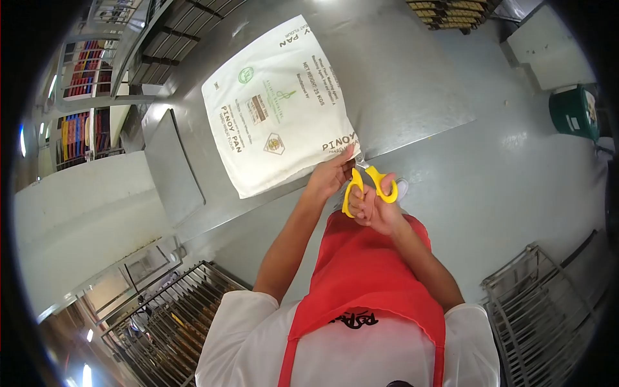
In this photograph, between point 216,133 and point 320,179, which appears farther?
point 216,133

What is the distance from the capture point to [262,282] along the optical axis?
391 millimetres

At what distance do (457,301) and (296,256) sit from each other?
37.2 centimetres

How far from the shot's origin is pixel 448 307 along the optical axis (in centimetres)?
29.7

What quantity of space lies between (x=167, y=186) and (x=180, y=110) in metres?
0.331

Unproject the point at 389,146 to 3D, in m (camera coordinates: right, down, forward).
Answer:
(0.167, -0.140, 0.437)

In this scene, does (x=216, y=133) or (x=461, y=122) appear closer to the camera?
(x=461, y=122)

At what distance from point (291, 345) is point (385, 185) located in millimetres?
293

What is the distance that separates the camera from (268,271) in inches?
15.60

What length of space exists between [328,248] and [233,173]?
37.9 cm

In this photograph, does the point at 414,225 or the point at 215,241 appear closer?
the point at 414,225

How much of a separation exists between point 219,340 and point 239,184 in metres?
0.454

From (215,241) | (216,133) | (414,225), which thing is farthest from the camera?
(215,241)

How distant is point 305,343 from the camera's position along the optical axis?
0.194 metres

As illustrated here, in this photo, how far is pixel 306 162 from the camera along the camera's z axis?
462 millimetres

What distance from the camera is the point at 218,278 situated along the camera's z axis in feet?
7.822

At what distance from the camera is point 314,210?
16.71 inches

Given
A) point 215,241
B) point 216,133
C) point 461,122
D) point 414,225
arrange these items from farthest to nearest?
point 215,241
point 414,225
point 216,133
point 461,122

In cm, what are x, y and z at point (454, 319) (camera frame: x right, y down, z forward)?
(23.6, 19.9, 24.3)

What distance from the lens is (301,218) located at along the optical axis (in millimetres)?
415

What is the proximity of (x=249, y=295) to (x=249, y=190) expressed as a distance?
12.57 inches

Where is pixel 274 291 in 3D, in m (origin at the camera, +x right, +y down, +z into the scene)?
(-0.097, 0.185, 0.391)

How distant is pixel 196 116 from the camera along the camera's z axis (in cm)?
56.7
